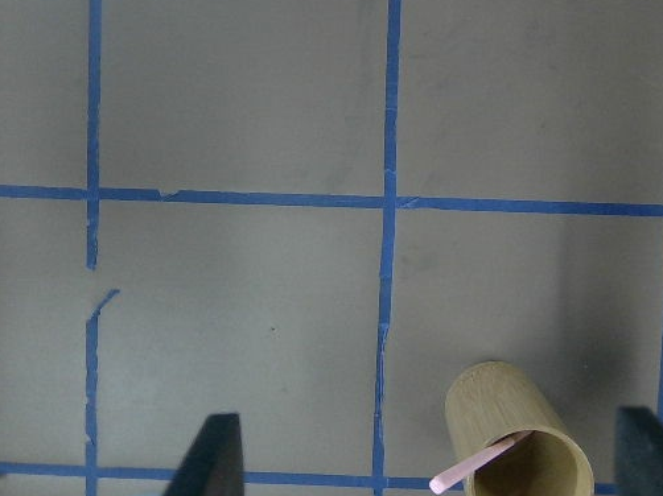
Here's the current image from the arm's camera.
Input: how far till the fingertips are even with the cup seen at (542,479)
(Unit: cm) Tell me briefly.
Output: Around 27.0 cm to go.
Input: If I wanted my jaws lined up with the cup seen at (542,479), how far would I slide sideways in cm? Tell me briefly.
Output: Maybe 10.6 cm right.
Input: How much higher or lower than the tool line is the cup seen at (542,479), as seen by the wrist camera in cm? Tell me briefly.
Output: Estimate: 17.6 cm down.
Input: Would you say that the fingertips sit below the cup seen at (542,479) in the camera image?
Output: No.
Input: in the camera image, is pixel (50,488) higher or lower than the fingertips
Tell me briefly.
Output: In the camera image, pixel (50,488) appears lower than the fingertips.
